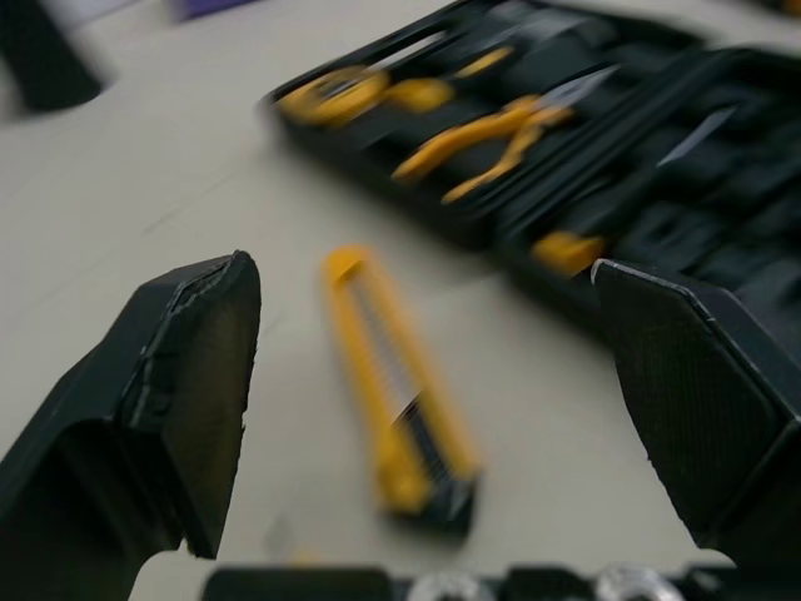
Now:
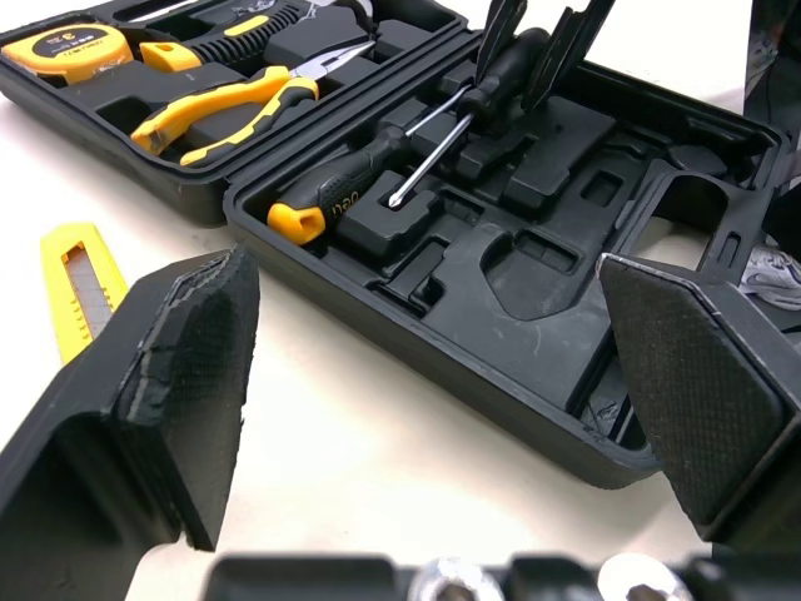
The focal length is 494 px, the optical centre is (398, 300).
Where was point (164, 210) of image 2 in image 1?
[413, 242]
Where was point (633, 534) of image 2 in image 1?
out of view
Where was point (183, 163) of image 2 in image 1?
[444, 202]
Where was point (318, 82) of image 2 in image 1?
[563, 112]
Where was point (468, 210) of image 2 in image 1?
[748, 243]
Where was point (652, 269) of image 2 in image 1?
on the gripper
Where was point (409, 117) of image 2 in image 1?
[666, 144]
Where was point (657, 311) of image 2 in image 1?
on the gripper
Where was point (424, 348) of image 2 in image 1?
hidden
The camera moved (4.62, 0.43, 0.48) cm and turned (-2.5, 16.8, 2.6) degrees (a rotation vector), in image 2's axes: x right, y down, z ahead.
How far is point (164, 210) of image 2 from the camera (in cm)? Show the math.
In image 1: (413, 242)
Lens distortion: small
Corrected for the turn = (413, 242) rotated by (2.5, -16.8, -2.6) degrees = (261, 220)
Disparity in x = 261 - 164 = 97 px
Pixels from centre = 261 - 398 = -137 px
Depth = (focal length * move right - pixels from centre * move ahead) / disparity = (494 * 4.62 - (-137) * 0.48) / 97 = (2282.28 - (-65.76)) / 97 = 2348.04 / 97 = 24.2 cm
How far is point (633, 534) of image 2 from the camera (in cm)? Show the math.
In image 1: out of view, so can't triangulate
Estimated depth ≈ 15.4 cm
